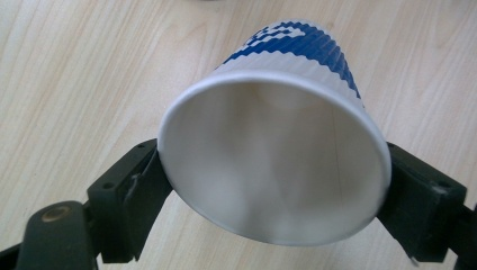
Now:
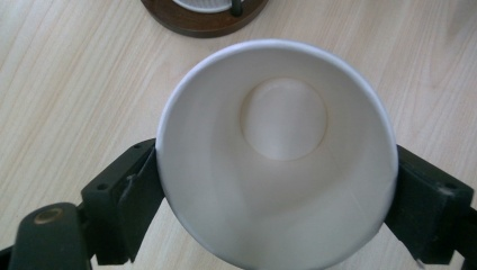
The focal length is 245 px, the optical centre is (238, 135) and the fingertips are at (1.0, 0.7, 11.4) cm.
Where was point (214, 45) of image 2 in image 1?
[220, 8]
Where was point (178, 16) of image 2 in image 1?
out of view
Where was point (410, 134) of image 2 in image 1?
[414, 94]
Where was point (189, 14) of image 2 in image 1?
out of view
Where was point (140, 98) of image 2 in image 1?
[148, 60]
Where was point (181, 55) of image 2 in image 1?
[188, 17]
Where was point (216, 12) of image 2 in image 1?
out of view
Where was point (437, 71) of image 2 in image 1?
[443, 31]
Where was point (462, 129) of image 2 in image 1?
[466, 89]
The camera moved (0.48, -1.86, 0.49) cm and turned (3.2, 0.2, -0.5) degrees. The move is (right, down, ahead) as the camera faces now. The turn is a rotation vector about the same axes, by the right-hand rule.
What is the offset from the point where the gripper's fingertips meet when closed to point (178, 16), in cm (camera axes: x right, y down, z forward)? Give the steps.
Match in image 1: out of view, so can't triangulate
Depth by eye ≈ 17.4 cm
Right of the camera = (x − centre x) × depth ÷ focal length = (178 − 238) × 17.4 ÷ 245 = -4.3 cm
Down from the camera = (y − centre y) × depth ÷ focal length = (16 − 135) × 17.4 ÷ 245 = -8.5 cm
From the fingertips = (right, down, depth) − fingertips = (-4.3, -8.5, 17.4) − (1.0, 0.7, 11.4) = (-5.3, -9.2, 6.0) cm
Between the fingers? no
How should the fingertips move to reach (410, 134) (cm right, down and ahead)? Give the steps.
Match in image 1: (414, 94)
Lens distortion: small
Without the rotation = (414, 94) rotated by (-3.2, -0.2, 0.5) degrees = (412, 110)
Parallax in y = 110 − 134 = -24 px
Pixels from centre = 110 − 135 = -25 px
Depth = (focal length × move down − pixels from centre × move ahead) ÷ parallax = (245 × (-1.86) − (-25) × 0.49) ÷ (-24) = (-455.7 − (-12.25)) ÷ (-24) = -443.45 ÷ (-24) = 18.5 cm
Right of the camera = (x − centre x) × depth ÷ focal length = (410 − 238) × 18.5 ÷ 245 = 13.0 cm
Down from the camera = (y − centre y) × depth ÷ focal length = (134 − 135) × 18.5 ÷ 245 = -0.1 cm
From the fingertips = (right, down, depth) − fingertips = (13.0, -0.1, 18.5) − (1.0, 0.7, 11.4) = (12.0, -0.8, 7.1) cm
Between the fingers? no
